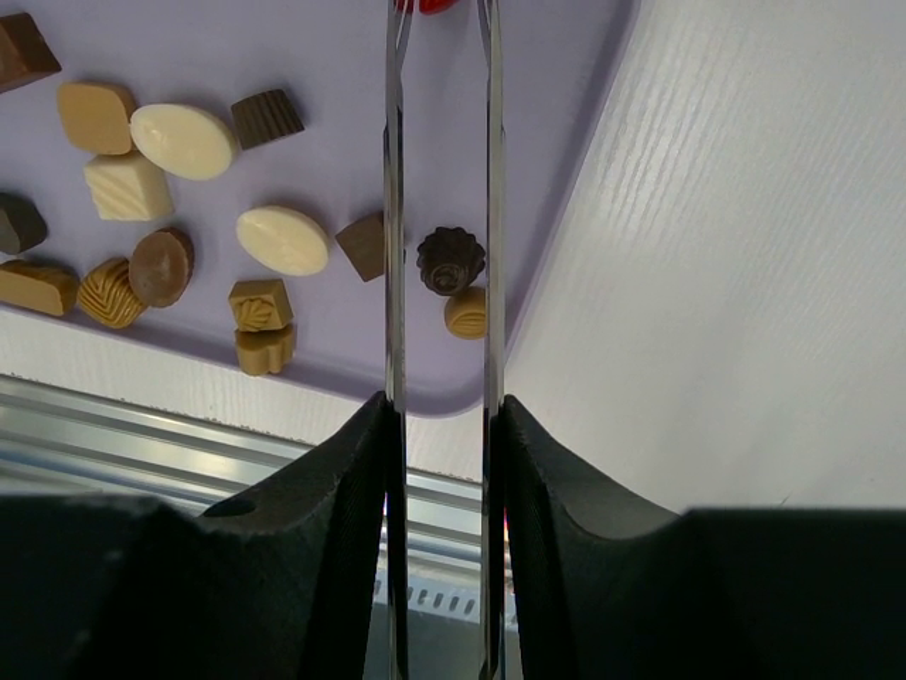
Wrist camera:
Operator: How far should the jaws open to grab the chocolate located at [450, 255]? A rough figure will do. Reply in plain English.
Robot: The chocolate located at [450, 255] has a width of 3 centimetres.
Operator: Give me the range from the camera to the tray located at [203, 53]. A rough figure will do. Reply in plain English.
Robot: The camera is separated from the tray located at [203, 53] by 21 centimetres.
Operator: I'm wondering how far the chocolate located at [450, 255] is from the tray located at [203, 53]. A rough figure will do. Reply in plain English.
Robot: The segment joining the tray located at [203, 53] and the chocolate located at [450, 255] has a length of 12 centimetres.
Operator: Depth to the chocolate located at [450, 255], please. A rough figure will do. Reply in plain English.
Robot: Seen from the camera, the chocolate located at [450, 255] lies at a depth of 23 centimetres.
